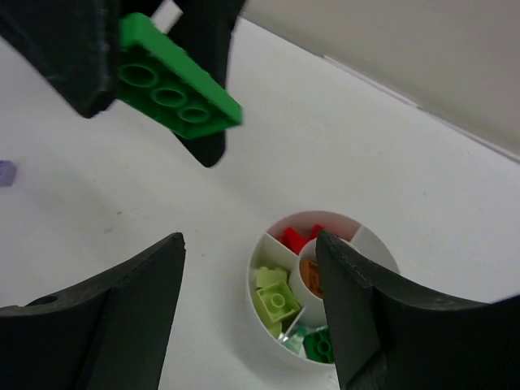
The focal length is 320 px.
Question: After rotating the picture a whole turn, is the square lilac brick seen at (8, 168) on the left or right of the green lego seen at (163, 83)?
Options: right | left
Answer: left

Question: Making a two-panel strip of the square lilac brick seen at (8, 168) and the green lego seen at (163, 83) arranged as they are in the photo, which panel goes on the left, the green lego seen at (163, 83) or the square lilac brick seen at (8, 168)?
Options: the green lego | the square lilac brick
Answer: the square lilac brick

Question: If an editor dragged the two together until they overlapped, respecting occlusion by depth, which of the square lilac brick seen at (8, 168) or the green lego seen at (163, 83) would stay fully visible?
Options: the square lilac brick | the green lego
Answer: the green lego

